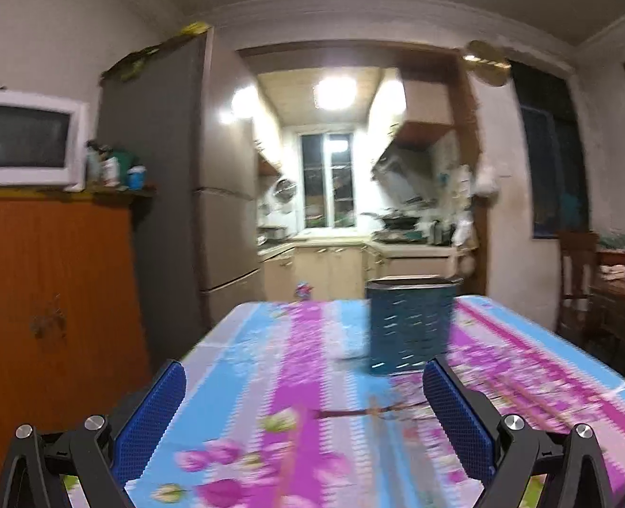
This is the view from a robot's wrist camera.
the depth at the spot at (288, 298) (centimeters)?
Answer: The camera is 223.2 centimeters from the spot at (288, 298).
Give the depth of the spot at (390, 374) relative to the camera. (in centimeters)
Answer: The depth is 41.7 centimeters.
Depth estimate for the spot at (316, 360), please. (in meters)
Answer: Roughly 0.481 meters from the viewpoint.
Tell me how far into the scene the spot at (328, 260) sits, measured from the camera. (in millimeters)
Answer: Close to 3347 millimeters.
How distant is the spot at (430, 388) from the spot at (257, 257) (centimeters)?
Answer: Best guess: 137.9 centimeters.
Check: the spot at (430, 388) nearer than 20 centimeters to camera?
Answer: yes
